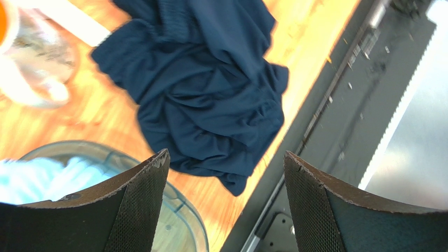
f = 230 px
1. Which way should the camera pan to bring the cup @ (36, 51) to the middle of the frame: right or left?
left
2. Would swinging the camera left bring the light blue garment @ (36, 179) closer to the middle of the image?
yes
